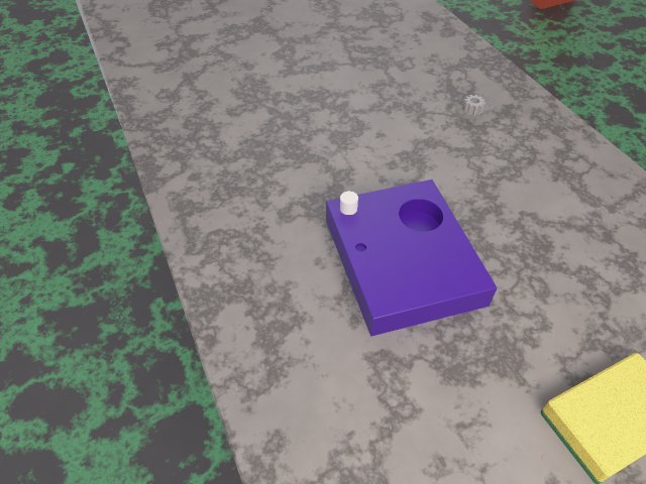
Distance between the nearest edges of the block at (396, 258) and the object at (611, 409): 106 millimetres
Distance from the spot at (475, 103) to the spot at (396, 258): 322 millimetres
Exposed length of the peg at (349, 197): 17 millimetres
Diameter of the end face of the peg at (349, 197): 19 millimetres
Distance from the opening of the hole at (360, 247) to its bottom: 4 millimetres
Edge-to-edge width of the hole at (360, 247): 11 millimetres
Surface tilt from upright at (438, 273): 90 deg
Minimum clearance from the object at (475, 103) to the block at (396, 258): 176 millimetres
